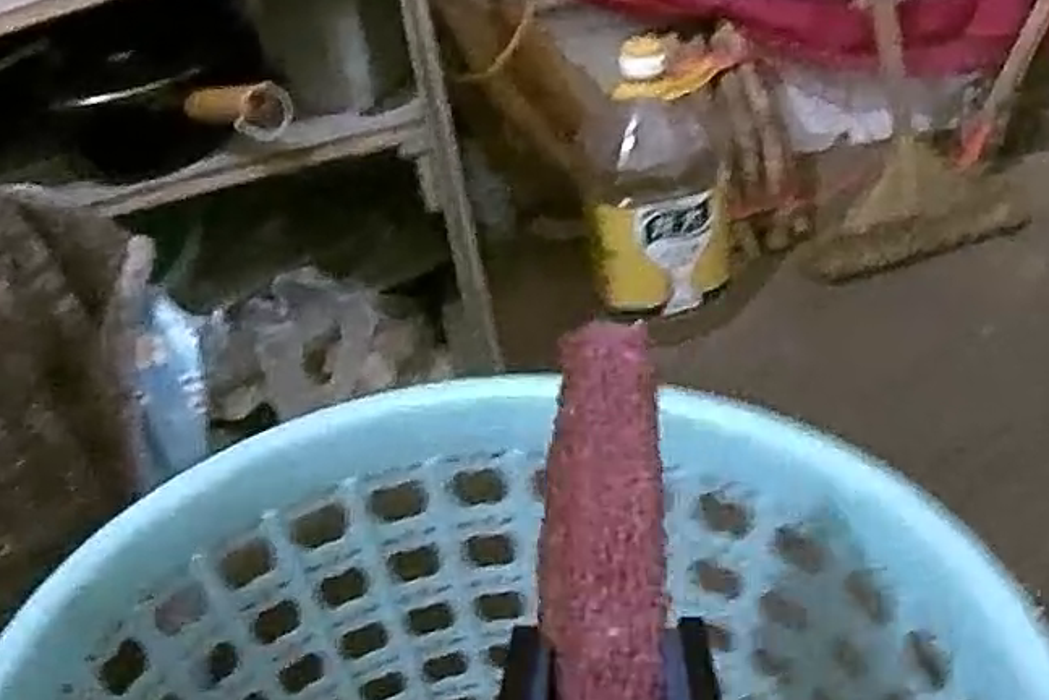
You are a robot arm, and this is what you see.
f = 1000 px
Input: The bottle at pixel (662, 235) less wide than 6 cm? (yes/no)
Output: No.
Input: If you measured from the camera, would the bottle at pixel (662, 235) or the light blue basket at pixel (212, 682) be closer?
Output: The light blue basket.
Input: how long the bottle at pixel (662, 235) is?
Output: 30.4 cm.
